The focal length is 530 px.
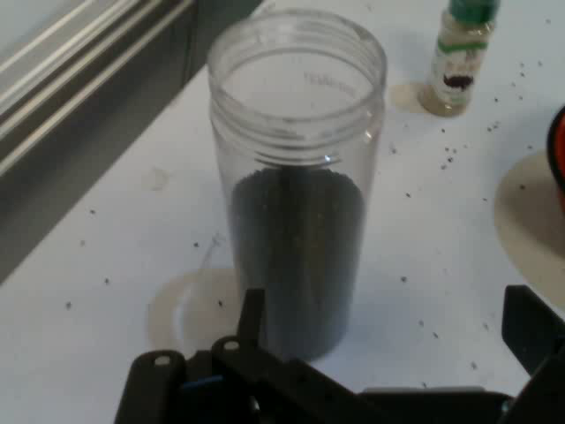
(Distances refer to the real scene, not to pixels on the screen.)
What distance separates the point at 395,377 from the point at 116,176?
0.243 m

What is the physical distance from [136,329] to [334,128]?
0.688 feet

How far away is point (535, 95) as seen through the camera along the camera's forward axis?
44.0 cm

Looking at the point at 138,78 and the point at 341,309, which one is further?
the point at 138,78

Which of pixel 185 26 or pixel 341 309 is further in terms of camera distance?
pixel 185 26

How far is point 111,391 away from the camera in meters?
0.302

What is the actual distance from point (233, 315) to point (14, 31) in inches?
14.85

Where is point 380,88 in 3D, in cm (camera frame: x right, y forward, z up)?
(3.3, 18.3, 4.2)

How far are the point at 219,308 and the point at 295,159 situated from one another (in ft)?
0.576

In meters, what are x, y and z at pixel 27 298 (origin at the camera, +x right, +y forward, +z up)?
(-0.161, 0.339, -0.054)

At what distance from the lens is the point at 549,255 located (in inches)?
13.64

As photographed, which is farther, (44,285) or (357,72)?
(44,285)

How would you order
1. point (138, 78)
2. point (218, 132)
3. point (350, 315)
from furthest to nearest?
1. point (138, 78)
2. point (350, 315)
3. point (218, 132)

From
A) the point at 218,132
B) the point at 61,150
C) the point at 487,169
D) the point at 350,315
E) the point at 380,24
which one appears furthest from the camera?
the point at 61,150

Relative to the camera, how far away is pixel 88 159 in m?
0.683

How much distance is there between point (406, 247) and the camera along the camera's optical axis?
1.159ft

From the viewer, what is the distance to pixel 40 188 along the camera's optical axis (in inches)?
24.31

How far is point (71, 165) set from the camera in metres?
0.656

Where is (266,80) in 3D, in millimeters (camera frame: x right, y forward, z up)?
(-6, 196, 48)

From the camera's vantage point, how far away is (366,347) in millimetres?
312

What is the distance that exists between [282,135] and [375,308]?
0.610 feet

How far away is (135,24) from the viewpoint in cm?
56.4

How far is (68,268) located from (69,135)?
0.322 meters
